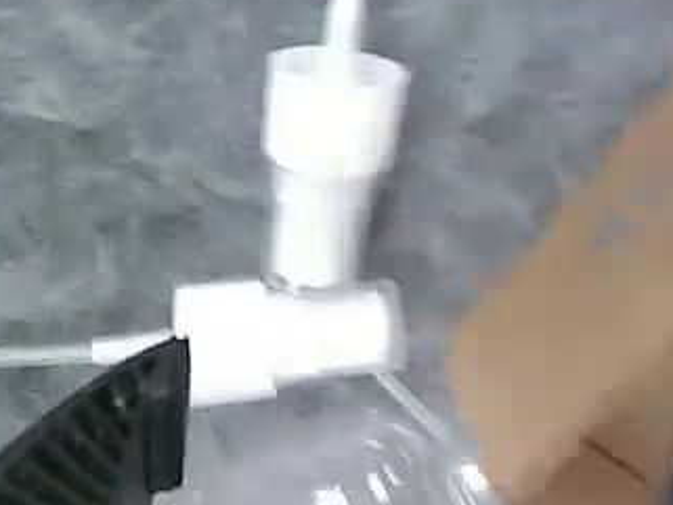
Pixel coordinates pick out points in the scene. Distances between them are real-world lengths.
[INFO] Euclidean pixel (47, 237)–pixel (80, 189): 0.5 in
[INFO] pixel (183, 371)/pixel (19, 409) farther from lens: pixel (19, 409)
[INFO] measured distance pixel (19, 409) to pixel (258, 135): 3.0 in
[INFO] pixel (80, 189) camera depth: 6.9 in
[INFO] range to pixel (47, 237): 7.0 in
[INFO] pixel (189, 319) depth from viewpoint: 7.0 in
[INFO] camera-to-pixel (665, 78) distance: 6.8 in
